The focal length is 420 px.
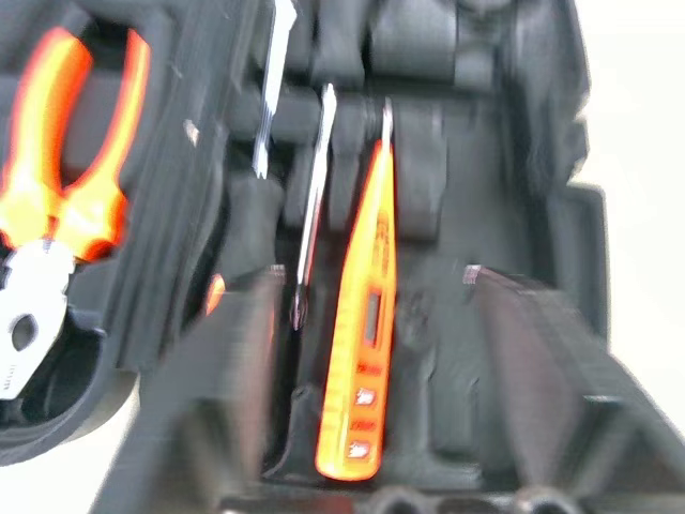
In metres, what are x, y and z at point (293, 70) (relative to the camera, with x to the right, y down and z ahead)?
(-0.019, -0.075, 0.166)

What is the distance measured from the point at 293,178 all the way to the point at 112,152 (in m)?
0.062

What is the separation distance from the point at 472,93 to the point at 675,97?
8.8 centimetres

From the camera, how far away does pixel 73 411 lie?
118 mm

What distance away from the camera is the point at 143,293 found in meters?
0.128

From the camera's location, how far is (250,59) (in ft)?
0.533

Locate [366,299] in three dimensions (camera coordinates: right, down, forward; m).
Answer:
(0.007, 0.012, 0.124)

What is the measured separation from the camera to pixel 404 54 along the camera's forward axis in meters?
0.170

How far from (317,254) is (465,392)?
6.6 centimetres

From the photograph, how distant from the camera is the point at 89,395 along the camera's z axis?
0.389ft

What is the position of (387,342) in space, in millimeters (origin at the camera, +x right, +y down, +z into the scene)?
(14, 25, 129)

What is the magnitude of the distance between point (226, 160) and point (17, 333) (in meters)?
0.086

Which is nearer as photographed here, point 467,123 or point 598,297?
point 598,297

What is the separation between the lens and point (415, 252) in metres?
0.150

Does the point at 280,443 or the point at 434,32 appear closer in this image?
the point at 280,443

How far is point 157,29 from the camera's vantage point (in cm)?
15.8

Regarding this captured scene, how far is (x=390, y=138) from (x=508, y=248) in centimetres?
5.9

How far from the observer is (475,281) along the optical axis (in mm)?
155

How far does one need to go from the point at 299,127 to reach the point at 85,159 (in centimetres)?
7.8

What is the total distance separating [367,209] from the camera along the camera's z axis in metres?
0.137
